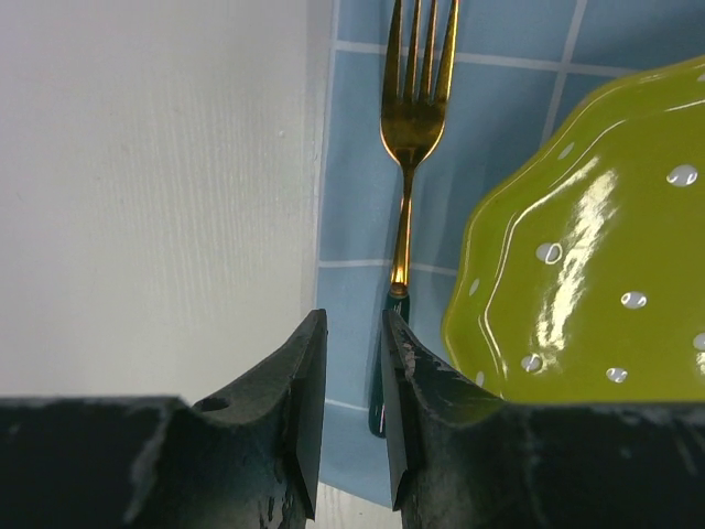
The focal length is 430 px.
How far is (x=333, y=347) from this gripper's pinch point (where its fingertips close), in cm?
6.4

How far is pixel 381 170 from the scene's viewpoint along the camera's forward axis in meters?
0.170

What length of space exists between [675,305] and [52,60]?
27.2cm

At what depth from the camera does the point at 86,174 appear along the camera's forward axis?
20.3 centimetres

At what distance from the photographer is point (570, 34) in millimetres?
140

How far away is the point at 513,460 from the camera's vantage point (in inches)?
1.29

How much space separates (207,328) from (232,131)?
10.4 cm

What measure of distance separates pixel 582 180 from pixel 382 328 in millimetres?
87

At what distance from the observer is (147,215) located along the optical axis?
20.5 centimetres

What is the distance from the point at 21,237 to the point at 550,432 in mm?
277

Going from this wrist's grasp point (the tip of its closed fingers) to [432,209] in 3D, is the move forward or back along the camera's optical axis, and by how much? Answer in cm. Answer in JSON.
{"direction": "forward", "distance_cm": 2.3}

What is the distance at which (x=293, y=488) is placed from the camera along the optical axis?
68mm

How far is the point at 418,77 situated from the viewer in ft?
0.500

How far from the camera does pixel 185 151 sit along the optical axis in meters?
0.187

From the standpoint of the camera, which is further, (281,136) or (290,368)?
(281,136)

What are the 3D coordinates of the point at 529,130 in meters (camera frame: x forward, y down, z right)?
(0.154, -0.048, 0.061)

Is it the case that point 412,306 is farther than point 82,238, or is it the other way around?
point 82,238

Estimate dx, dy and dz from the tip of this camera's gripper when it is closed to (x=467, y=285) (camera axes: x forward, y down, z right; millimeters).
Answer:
(15, -11, 44)

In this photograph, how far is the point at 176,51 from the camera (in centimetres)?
17.1

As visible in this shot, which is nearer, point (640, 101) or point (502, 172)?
point (640, 101)

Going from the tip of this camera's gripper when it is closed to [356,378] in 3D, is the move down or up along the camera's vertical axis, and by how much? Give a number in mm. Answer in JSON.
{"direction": "down", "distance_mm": 38}

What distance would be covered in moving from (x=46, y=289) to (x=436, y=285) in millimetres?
216

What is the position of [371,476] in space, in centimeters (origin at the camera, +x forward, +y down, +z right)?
(24.0, 12.0, 0.7)

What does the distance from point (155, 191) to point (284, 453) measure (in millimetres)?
172

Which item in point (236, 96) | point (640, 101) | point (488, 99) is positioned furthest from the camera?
point (236, 96)

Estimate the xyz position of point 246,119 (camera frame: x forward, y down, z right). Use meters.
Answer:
(0.176, -0.059, -0.046)

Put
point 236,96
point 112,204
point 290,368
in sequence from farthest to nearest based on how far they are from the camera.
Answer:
point 112,204
point 236,96
point 290,368
